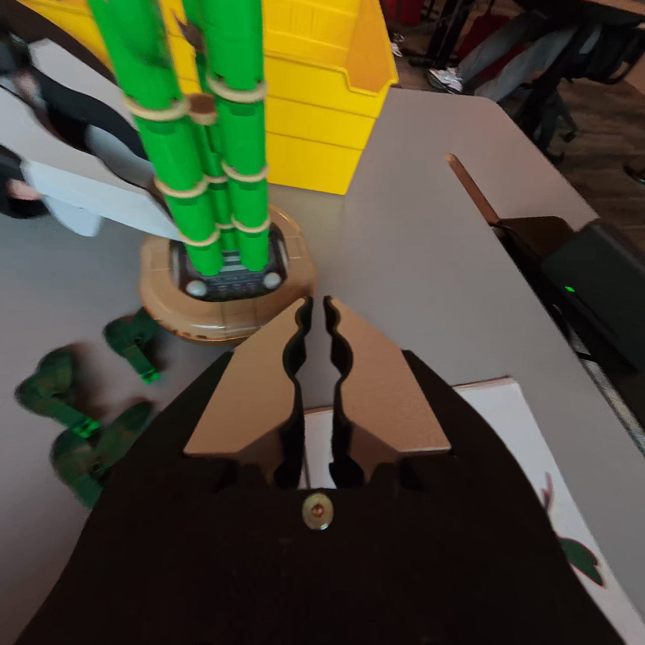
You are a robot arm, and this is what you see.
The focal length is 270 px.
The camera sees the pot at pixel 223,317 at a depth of 5.4 in.
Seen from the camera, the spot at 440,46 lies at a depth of 88.8 in.
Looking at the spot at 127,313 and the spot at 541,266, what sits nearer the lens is the spot at 127,313.
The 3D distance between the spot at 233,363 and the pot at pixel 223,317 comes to 2.1 in.
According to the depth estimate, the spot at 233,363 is 3.5 in from the camera.
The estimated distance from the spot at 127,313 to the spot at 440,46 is 129.5 in.
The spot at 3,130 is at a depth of 4.5 in.
